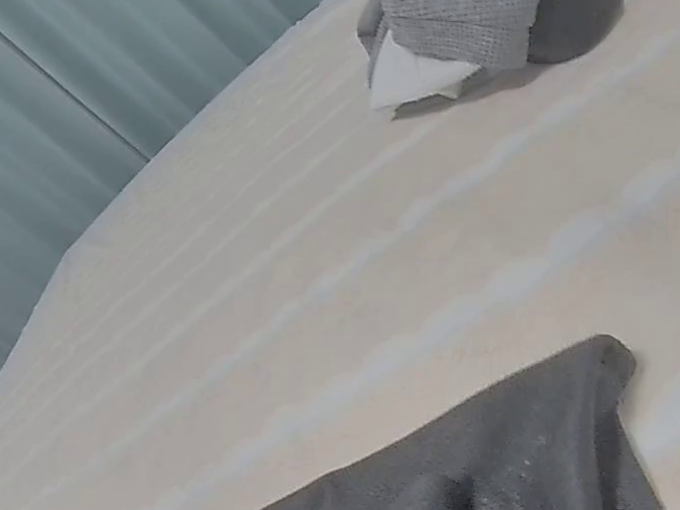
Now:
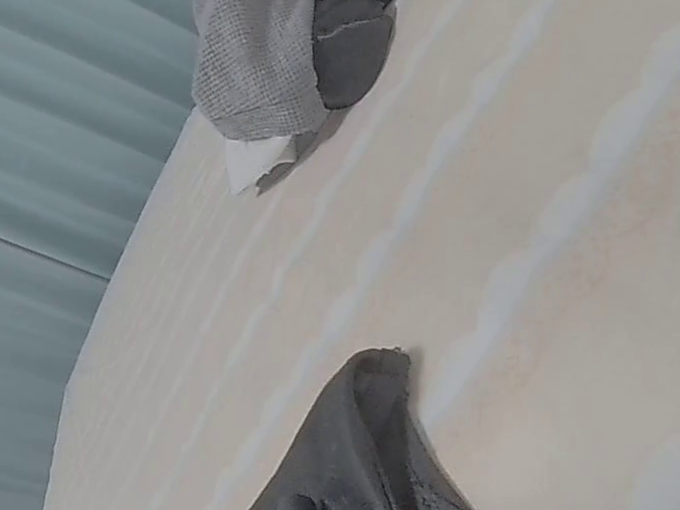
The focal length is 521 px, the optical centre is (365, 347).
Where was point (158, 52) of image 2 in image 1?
out of view
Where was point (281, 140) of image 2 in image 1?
[464, 68]
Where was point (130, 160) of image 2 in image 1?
[212, 50]
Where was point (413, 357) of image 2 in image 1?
[638, 363]
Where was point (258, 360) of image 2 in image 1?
[367, 295]
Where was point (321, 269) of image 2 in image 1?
[490, 220]
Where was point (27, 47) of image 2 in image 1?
out of view
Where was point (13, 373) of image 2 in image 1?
[18, 221]
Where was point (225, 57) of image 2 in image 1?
out of view
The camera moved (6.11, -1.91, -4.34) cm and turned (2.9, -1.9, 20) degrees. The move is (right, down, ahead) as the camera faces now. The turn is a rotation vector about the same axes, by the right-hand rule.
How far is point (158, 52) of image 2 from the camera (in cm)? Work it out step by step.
In image 1: out of view, so can't triangulate
Depth by eye ≈ 124.9 cm
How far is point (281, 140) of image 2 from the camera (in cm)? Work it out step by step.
In image 1: (464, 68)
Lens distortion: too large to triangulate
Depth by eye ≈ 30.5 cm
